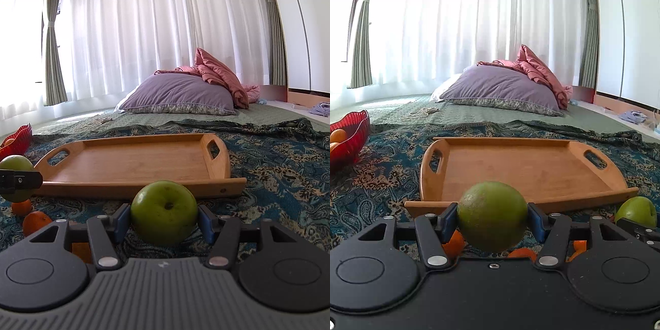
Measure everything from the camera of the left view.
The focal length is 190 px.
The actual distance between pixel (193, 118) and the smooth green apple at (164, 212) is close to 31 in.
The actual distance between pixel (187, 61) and pixel (23, 44) is close to 64 in.
The actual distance between pixel (77, 74) and pixel (307, 271) is close to 80 in.
